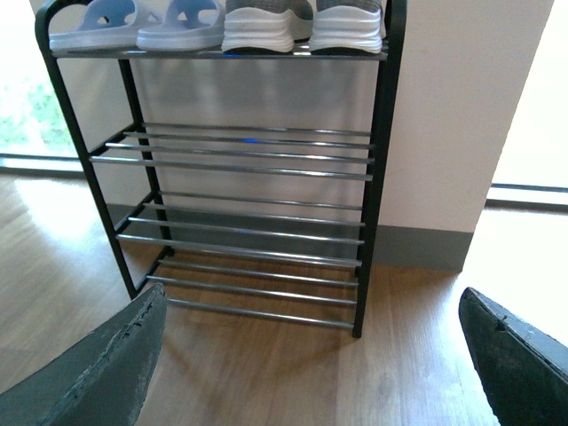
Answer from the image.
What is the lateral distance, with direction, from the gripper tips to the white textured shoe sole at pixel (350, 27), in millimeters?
Right: 67 mm
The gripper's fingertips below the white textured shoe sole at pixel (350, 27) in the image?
Yes
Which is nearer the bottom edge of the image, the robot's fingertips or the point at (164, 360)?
The point at (164, 360)
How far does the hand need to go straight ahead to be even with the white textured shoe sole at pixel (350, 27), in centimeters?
39.1 cm
